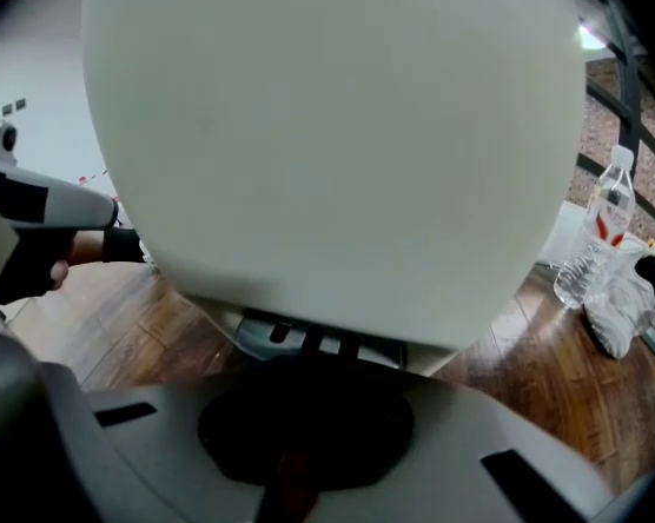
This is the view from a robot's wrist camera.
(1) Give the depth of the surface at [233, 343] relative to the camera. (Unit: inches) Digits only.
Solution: 6.2
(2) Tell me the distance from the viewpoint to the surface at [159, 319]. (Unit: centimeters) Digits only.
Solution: 17.6
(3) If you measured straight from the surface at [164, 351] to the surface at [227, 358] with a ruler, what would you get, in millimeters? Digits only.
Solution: 88
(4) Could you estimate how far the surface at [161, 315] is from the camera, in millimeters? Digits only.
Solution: 183
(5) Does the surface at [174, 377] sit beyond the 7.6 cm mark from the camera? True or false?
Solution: True.
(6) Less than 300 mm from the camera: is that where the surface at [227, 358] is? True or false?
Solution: True.
